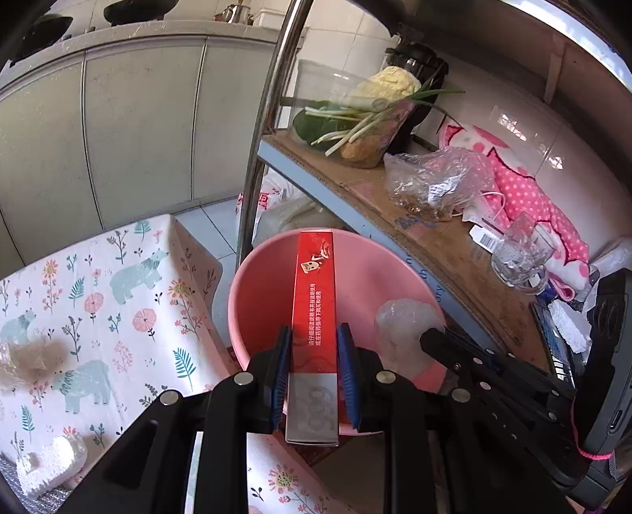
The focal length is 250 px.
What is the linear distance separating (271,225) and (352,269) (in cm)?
23.5

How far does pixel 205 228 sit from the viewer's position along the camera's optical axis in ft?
3.076

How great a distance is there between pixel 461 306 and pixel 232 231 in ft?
2.936

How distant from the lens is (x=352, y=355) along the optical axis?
0.092 m

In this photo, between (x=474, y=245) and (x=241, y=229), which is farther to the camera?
(x=241, y=229)

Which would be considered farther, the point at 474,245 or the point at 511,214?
the point at 511,214

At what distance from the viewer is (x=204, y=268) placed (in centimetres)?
31.0

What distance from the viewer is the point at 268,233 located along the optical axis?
1.648 ft

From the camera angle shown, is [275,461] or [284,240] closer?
[275,461]

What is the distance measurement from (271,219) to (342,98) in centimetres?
27.4

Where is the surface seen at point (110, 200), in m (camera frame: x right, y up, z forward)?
(-0.721, 0.214, 0.639)

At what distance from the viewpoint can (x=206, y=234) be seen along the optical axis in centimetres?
92.2

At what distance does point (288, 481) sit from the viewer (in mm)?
107

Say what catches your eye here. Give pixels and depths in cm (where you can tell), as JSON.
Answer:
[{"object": "metal rack post", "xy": [265, 129], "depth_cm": 42.6}, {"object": "bag", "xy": [402, 322], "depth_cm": 15.9}, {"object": "long red carton", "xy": [314, 302], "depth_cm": 13.4}, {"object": "brownish crumpled wrap", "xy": [27, 359]}, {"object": "pink bucket", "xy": [253, 302], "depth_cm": 23.7}, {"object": "floral-clothed table", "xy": [96, 302]}]

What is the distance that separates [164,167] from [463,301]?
3.100 ft

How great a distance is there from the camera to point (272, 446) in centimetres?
12.5

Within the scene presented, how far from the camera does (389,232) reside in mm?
303

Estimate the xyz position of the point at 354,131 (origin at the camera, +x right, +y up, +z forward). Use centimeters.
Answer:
(5.9, 19.6, 35.1)
